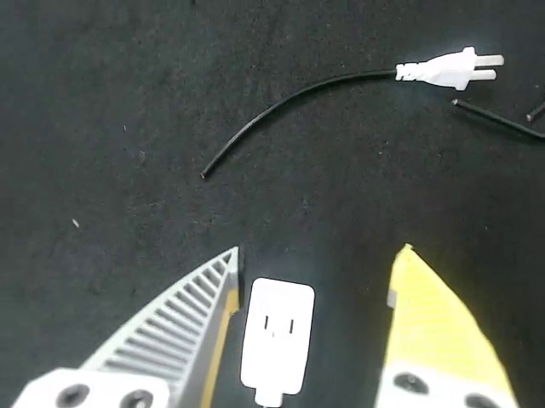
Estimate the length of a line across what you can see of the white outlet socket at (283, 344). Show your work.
Actual size ≈ 2.9 cm
Opposite edges: (244, 339), (309, 348)
Apparent size = √((309 - 244)² + (348 - 339)²) = 66 px
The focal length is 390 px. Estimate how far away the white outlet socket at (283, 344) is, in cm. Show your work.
Depth = focal length × actual size / apparent size = 390 × 2.9 / 66 = 17.1 cm
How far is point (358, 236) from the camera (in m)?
0.20
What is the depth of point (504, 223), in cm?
20.5
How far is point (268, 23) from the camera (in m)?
0.23
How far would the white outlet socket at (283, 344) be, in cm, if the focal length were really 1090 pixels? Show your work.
Depth = focal length × actual size / apparent size = 1090 × 2.9 / 66 = 47.9 cm
